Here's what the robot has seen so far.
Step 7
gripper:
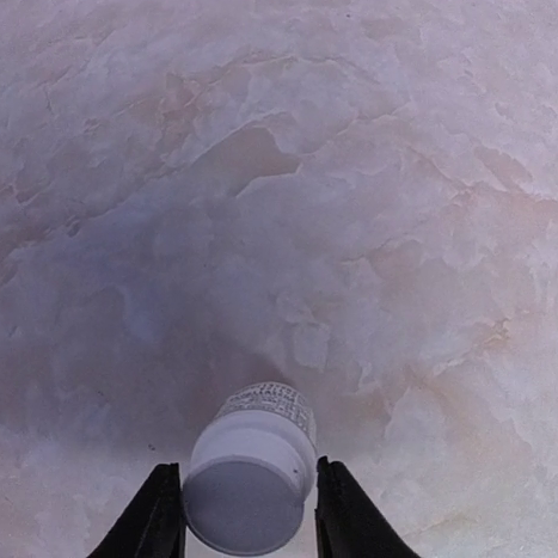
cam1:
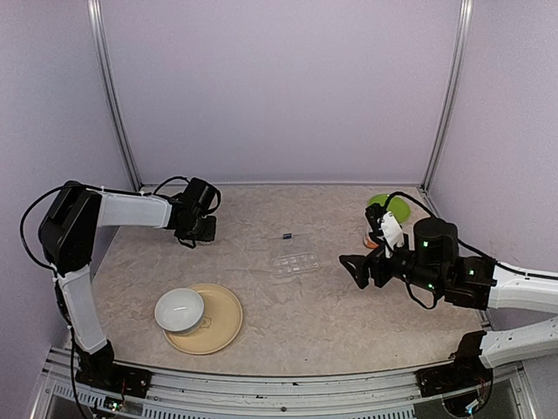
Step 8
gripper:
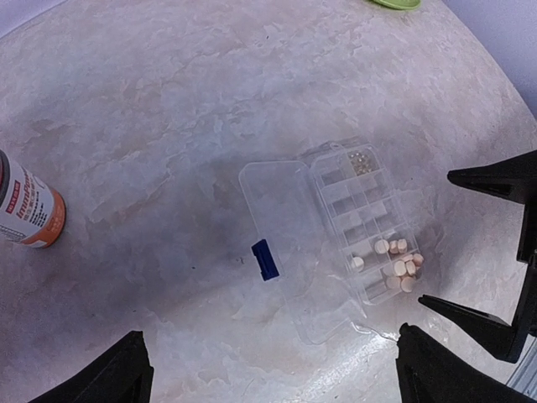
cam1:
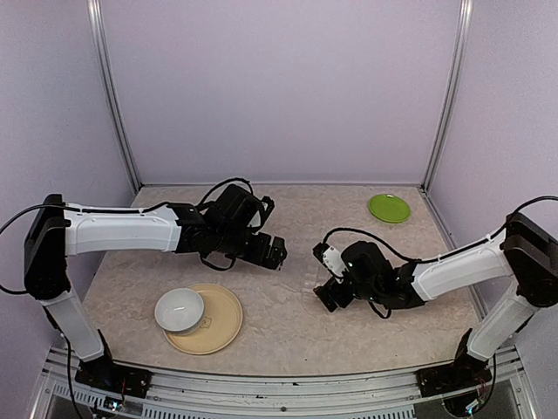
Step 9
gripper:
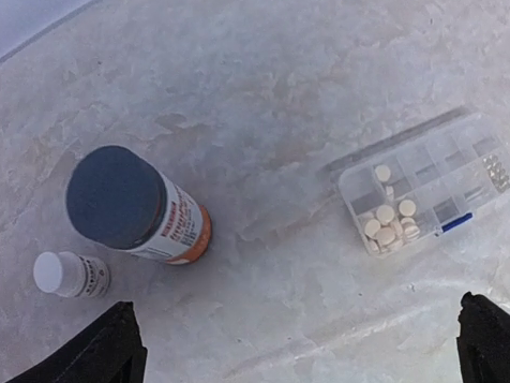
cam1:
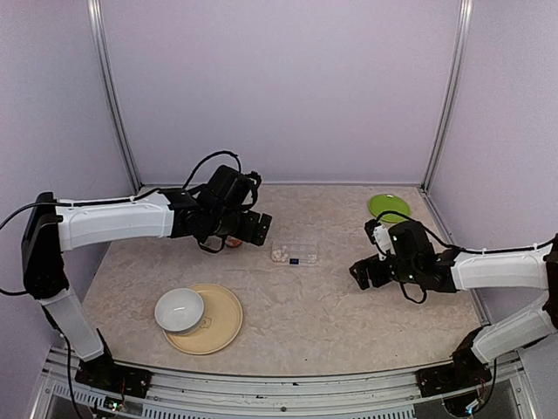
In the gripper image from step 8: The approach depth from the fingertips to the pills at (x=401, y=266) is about 11.1 centimetres.
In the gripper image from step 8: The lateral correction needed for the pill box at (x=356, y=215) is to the right.
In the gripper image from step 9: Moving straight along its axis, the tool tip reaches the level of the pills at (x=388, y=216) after 14.8 centimetres.
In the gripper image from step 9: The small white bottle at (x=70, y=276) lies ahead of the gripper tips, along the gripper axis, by 8.8 centimetres.
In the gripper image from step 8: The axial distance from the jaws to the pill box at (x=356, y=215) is 15.5 centimetres.
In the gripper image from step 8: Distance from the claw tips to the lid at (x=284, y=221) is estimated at 14.6 centimetres.
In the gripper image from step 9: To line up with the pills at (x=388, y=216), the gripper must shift right.
